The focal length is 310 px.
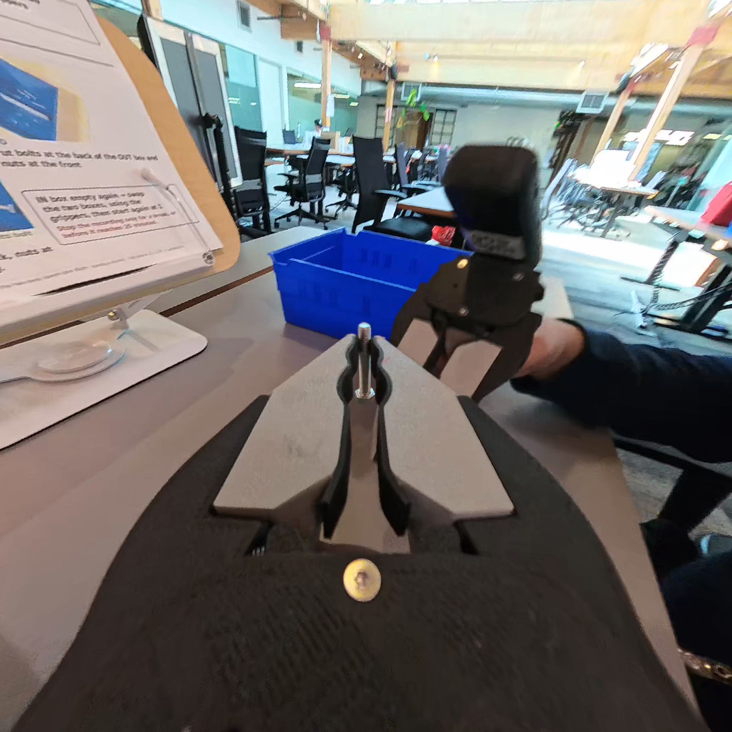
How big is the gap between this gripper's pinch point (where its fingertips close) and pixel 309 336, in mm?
299

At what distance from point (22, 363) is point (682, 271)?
5277mm

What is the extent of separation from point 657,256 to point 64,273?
6.066 meters

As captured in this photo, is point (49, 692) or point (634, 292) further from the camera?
point (634, 292)

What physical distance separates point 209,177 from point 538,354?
1.312ft

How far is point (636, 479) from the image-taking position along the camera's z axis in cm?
125.2

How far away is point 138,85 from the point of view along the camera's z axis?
0.300 metres

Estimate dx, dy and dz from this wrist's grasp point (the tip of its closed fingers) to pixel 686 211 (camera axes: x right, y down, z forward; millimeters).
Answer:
(3066, -1463, 2789)

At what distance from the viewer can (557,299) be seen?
2.142 feet

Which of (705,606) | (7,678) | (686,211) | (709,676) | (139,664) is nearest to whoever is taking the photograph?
(139,664)

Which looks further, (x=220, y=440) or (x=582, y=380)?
(x=582, y=380)

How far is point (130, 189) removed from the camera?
0.280 meters

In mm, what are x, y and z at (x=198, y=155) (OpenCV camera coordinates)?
(-189, -238, 347)

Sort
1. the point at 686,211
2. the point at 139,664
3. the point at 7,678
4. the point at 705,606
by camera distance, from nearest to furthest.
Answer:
the point at 139,664
the point at 7,678
the point at 705,606
the point at 686,211

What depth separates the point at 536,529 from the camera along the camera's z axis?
0.061 meters

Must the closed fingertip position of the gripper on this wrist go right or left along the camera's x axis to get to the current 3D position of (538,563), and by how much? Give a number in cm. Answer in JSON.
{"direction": "right", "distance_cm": 3.2}

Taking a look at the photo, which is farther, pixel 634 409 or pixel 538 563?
pixel 634 409

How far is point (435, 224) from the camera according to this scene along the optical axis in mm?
1851

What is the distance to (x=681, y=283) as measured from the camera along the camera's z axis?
132.39 inches

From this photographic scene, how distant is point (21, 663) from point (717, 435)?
0.522 m

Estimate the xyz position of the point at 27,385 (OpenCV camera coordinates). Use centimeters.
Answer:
(-34.0, 1.9, 30.8)

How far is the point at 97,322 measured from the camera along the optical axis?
407 mm

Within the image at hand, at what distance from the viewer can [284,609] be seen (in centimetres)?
4.6

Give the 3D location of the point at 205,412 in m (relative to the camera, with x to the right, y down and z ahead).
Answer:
(-0.160, 0.046, 0.305)

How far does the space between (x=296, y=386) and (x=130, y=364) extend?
1.147ft

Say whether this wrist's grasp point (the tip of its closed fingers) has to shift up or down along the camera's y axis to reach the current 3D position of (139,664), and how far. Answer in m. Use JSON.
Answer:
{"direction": "down", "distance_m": 0.055}

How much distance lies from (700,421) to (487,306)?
0.261 m
